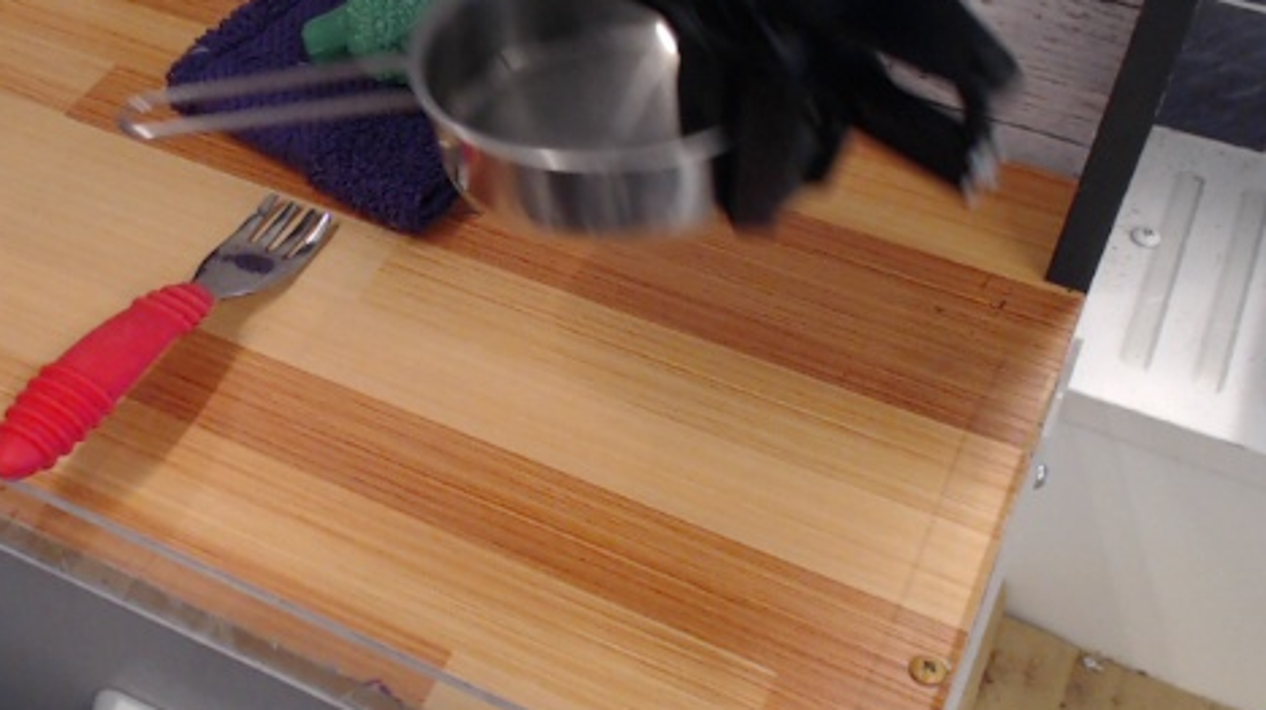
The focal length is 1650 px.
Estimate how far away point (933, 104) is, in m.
0.340
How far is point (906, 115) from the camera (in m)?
0.338
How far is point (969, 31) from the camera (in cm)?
32.8
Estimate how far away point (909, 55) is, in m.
0.323
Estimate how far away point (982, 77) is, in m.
0.318
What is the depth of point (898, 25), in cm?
33.0
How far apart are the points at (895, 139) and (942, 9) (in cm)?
2.8
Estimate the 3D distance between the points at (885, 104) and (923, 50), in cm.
1.9
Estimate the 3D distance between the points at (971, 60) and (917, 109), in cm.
2.0
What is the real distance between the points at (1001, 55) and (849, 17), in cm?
3.0
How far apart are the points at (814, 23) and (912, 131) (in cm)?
3.0
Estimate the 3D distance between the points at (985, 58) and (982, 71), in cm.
0.4
